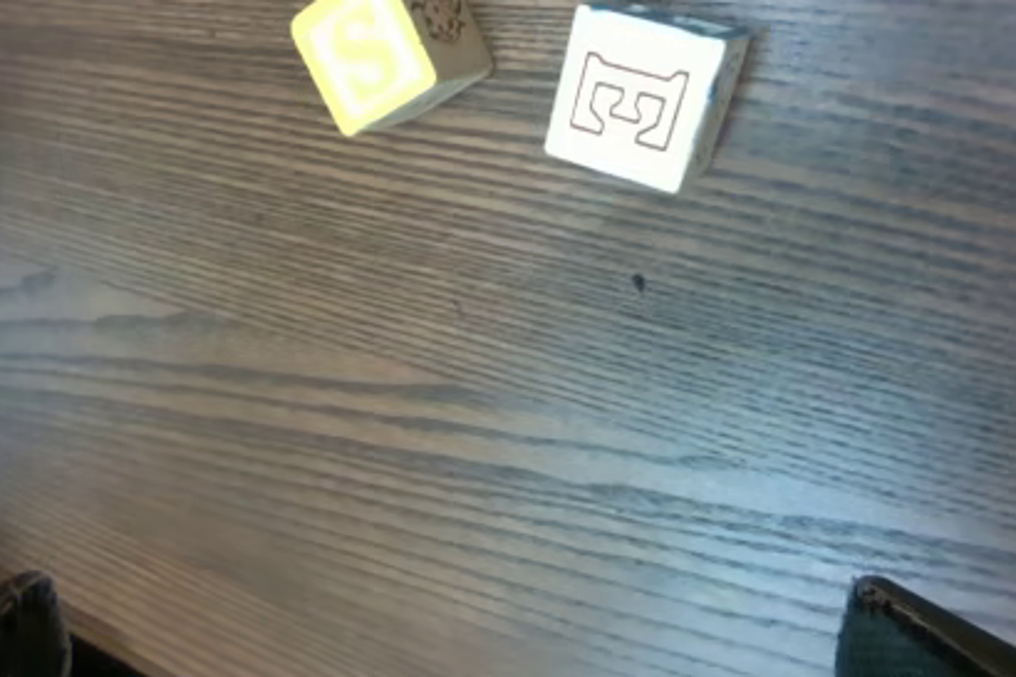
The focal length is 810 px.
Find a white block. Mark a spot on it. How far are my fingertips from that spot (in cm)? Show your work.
Where the fingertips would meet: pixel (444, 619), depth ≈ 9.5 cm
White block: pixel (648, 78), depth ≈ 15.2 cm
Forward = object depth - fingertip depth = 15.2 - 9.5 = 5.7 cm
Right of the fingertips ≈ 3.8 cm
Down from the fingertips ≈ -8.1 cm
Distance = sqrt(forward^2 + right^2 + down^2) = sqrt(5.7^2 + 3.8^2 + (-8.1)^2) = 10.6 cm
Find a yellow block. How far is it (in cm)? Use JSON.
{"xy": [358, 38], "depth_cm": 17.8}
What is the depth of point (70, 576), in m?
0.391
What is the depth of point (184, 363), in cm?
29.3
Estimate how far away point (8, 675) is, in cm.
8.3
